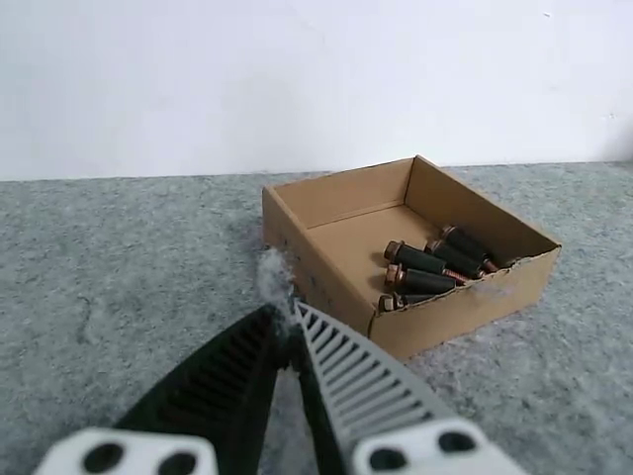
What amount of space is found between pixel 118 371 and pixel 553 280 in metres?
0.306

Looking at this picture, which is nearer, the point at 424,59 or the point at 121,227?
the point at 121,227

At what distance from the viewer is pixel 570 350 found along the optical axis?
0.919 feet

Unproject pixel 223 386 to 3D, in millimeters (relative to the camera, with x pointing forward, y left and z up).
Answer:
(95, 20, -32)

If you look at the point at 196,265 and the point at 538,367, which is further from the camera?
the point at 196,265

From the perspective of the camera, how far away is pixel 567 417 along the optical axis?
241 mm

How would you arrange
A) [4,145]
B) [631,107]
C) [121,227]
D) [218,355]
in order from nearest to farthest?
[218,355] < [121,227] < [4,145] < [631,107]

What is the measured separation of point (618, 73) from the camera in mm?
469

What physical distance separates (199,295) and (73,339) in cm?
7.9

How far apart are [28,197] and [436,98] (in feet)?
1.314

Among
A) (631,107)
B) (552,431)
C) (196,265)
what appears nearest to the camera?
(552,431)

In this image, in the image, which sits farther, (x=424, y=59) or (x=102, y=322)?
(x=424, y=59)

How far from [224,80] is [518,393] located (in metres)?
0.345

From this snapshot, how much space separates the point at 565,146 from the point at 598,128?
0.040 metres

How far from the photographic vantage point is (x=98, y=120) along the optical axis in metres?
0.413

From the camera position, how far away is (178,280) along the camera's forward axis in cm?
32.1

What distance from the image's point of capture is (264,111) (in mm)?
434

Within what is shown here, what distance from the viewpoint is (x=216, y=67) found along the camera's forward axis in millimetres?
404

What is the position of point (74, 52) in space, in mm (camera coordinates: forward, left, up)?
(379, 206, 157)

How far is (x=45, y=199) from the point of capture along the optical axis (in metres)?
0.405

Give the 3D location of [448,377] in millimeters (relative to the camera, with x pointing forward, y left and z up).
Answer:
(259, -76, -81)

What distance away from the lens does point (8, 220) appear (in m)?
0.375

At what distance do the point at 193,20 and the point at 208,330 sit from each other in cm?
26.4
